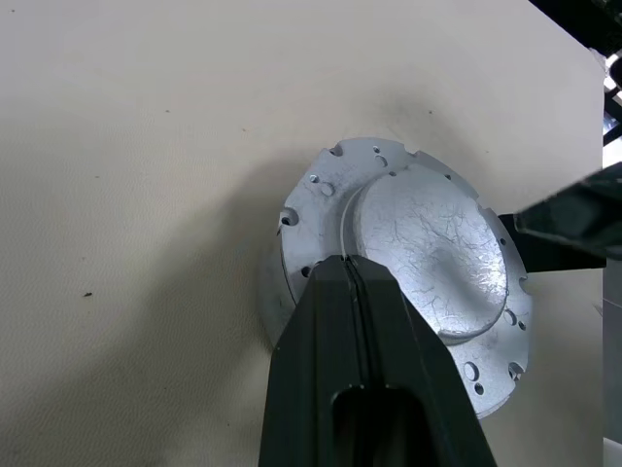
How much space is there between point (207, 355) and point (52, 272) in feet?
0.161

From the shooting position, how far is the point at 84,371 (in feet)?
0.323

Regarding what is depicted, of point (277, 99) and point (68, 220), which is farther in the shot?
point (277, 99)

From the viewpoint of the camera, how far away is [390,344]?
2.44 inches

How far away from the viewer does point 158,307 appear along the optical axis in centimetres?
11.4

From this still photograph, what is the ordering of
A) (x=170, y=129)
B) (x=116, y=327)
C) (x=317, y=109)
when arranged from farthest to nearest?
(x=317, y=109) > (x=170, y=129) > (x=116, y=327)

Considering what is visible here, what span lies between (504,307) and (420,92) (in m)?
0.160

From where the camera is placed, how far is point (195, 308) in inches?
4.66

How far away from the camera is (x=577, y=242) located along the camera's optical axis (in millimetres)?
101

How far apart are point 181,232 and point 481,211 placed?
4.18 inches

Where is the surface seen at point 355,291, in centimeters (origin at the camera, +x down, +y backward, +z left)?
(1.1, -7.7, -0.9)

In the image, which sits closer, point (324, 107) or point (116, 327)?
point (116, 327)

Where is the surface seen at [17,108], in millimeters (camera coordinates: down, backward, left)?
(-42, -121, 94)

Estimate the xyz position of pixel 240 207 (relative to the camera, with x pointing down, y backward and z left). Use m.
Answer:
(-0.011, -0.141, 0.025)

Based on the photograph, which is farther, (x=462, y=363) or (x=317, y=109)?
(x=317, y=109)

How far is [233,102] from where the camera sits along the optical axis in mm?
164

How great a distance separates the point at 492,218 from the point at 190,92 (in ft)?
0.421

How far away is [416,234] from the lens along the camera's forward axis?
11.7 centimetres

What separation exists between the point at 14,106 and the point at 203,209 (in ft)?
0.221

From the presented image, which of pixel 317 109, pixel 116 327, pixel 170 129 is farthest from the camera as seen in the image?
pixel 317 109

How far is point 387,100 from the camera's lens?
0.217 metres

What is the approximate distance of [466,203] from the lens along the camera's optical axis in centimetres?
13.2
